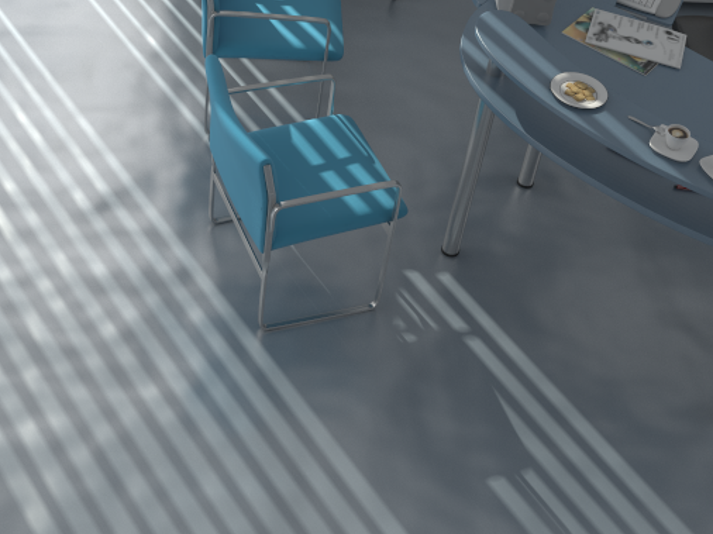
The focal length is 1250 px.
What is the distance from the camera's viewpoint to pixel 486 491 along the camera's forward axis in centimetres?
356

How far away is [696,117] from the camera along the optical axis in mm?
3655

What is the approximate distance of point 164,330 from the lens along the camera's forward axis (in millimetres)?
3825

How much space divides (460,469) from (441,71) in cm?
190

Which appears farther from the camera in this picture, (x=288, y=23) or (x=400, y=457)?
(x=288, y=23)

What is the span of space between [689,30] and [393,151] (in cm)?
117

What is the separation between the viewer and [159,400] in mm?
3638

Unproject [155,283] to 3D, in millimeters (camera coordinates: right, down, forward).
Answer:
(-634, 53, 3953)

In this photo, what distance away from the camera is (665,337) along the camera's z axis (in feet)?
13.4

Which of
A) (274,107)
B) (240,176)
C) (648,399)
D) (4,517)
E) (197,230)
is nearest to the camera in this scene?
(4,517)

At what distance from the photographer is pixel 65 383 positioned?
11.9 ft

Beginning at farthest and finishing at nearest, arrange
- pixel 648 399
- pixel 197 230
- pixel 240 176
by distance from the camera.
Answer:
1. pixel 197 230
2. pixel 648 399
3. pixel 240 176

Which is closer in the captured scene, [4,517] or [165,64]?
[4,517]

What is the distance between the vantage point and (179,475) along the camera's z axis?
347cm

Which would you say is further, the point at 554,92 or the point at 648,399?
the point at 648,399

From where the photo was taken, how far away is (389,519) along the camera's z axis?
346cm

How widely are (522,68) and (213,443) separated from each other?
1368 millimetres

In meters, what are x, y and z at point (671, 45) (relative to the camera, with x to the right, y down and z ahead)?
(0.98, -0.69, 3.89)

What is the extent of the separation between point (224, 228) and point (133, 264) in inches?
13.4

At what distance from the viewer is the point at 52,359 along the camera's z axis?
3.69 metres

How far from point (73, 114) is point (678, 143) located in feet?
7.31

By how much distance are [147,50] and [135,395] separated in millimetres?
1673

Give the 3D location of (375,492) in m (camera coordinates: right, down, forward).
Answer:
(0.05, 0.63, 3.51)
